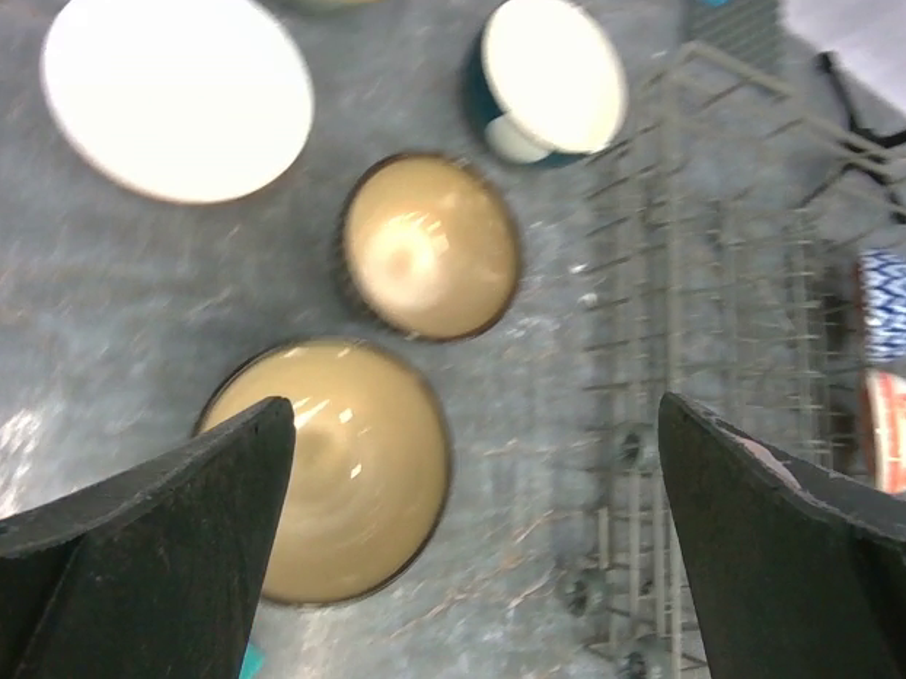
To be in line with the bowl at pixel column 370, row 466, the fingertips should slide 6.0 cm left.
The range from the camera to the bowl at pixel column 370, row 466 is 35.8 cm.
